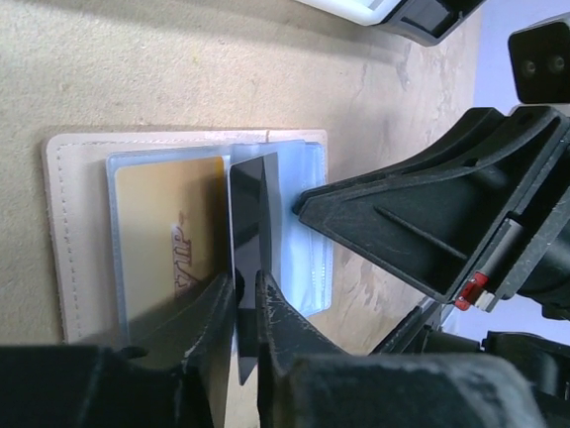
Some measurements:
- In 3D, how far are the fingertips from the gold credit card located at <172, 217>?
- Something like 36 mm.
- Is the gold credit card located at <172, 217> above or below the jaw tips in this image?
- In the image, the gold credit card located at <172, 217> is above the jaw tips.
